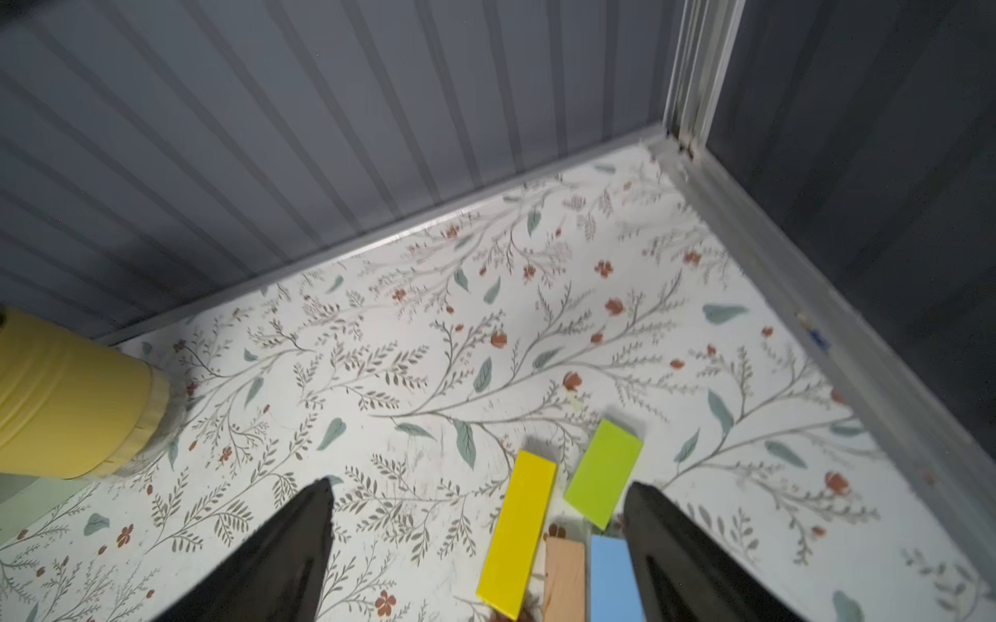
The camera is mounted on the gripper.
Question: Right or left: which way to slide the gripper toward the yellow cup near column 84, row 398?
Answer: left

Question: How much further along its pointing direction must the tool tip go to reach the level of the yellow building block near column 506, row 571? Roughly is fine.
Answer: approximately 7 centimeters

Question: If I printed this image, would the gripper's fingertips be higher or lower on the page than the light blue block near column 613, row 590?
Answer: higher

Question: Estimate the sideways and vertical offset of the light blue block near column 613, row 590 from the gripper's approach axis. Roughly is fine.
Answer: 8 centimeters to the right and 15 centimeters down

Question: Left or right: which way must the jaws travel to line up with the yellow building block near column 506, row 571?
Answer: right

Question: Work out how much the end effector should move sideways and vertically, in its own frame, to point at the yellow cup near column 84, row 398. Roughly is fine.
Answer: 34 centimeters to the left and 11 centimeters down

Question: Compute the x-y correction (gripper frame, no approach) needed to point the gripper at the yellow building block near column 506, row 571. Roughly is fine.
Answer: 1 centimeter to the right, 16 centimeters down

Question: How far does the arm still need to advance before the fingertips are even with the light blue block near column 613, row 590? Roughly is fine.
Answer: approximately 5 centimeters

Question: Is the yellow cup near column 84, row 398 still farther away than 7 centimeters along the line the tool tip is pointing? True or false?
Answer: true

